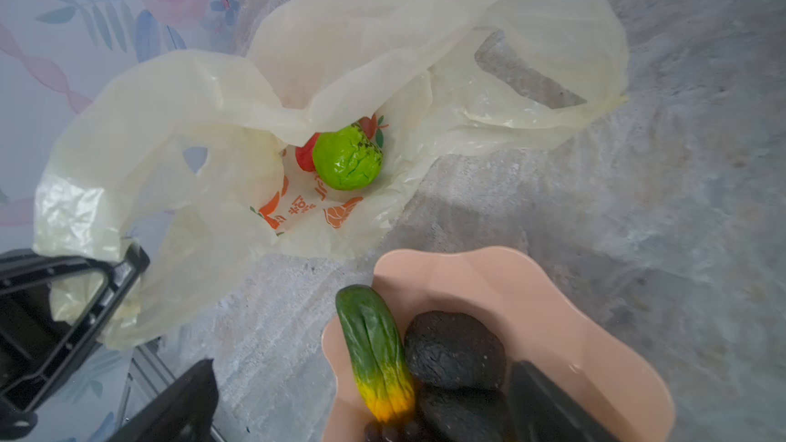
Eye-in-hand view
Q: What's the distance from the claw tips to the green ball?
A) 145 mm
B) 229 mm
A: B) 229 mm
Q: Should the end effector go left or right so it's aligned with the salmon-pink scalloped bowl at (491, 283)?
A) right
B) left
A: A) right
Q: How far in front of the end effector tip, along its axis, is the salmon-pink scalloped bowl?
A) 266 mm
B) 66 mm
C) 132 mm
D) 536 mm
A: C) 132 mm
